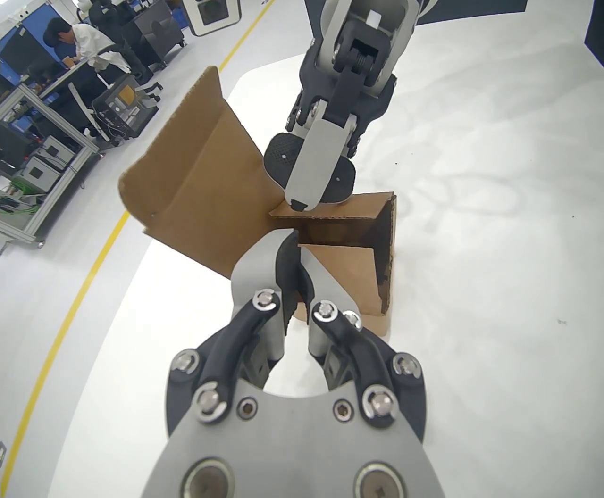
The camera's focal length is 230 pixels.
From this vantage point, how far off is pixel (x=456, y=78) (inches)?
approximately 11.1 in
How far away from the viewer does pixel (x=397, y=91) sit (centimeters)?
approximately 31.0 cm
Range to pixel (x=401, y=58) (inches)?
approximately 13.4 in
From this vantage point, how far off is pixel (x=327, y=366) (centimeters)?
approximately 8.5 cm
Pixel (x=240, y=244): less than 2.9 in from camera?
no
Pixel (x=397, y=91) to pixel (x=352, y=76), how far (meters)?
approximately 0.279 m
